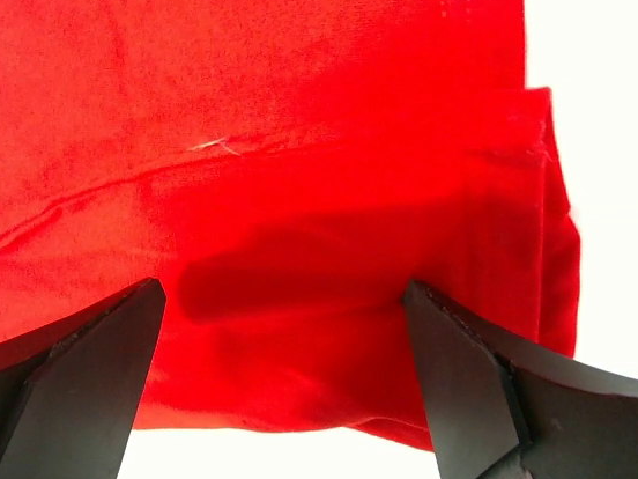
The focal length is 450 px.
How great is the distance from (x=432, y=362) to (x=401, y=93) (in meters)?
0.073

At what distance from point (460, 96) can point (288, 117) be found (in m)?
0.048

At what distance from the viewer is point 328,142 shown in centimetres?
13.1

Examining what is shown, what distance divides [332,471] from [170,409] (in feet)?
0.260

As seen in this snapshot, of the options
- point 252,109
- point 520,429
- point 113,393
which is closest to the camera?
point 520,429

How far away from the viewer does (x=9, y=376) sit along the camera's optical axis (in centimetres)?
7.0

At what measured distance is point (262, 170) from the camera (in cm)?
13.7

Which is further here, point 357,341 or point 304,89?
point 357,341

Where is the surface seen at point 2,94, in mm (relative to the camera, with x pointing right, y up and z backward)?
(-103, 47, -142)

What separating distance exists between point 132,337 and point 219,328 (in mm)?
41

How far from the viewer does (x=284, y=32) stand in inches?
4.74

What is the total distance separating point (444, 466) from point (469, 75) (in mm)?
100

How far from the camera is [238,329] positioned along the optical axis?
0.517ft

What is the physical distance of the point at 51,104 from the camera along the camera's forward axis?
0.462ft

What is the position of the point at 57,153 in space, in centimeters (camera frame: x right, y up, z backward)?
(-8.7, 2.9, -14.7)

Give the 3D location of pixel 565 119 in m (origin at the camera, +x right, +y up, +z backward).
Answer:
(0.065, 0.032, -0.121)

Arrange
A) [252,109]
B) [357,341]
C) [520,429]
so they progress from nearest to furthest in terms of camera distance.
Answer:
[520,429] < [252,109] < [357,341]

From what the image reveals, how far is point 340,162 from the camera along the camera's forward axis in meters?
0.132

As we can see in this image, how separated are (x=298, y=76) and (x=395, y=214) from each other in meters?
0.048

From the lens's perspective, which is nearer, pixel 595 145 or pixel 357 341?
pixel 595 145

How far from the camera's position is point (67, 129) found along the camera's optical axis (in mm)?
143

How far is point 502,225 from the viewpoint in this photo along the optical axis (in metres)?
0.130

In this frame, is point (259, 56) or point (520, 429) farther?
point (259, 56)
